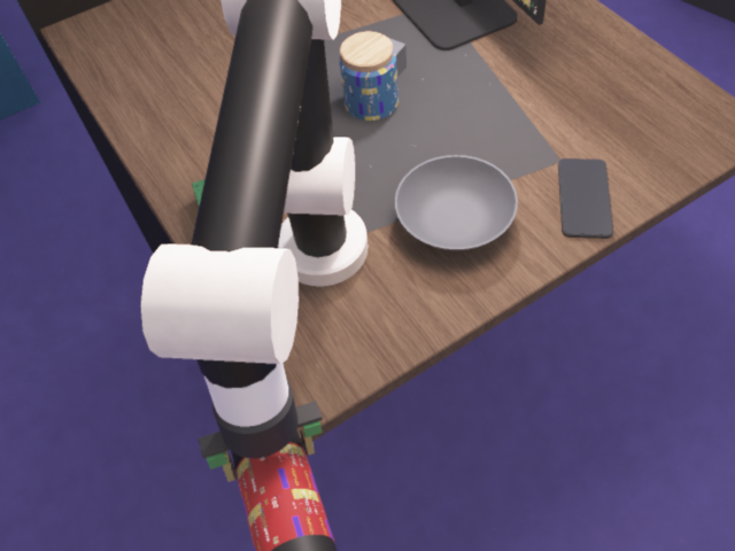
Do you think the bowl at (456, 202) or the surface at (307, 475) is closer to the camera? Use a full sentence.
Between the bowl at (456, 202) and the surface at (307, 475), the one more in the foreground is the surface at (307, 475).

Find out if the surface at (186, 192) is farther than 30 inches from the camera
Yes

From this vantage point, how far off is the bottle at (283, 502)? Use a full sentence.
The bottle at (283, 502) has a depth from the camera of 28.8 inches.

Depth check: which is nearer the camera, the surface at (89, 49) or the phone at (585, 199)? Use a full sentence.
Of the surface at (89, 49) and the phone at (585, 199), nearest the camera position is the phone at (585, 199).

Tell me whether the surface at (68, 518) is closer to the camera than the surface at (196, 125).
No

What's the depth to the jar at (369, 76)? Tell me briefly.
The jar at (369, 76) sits 44.1 inches from the camera.

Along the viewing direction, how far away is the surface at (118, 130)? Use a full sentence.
The camera sees the surface at (118, 130) at a depth of 48.5 inches.

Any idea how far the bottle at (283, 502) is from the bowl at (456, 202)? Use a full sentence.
The vector from the bottle at (283, 502) to the bowl at (456, 202) has a length of 20.8 inches.

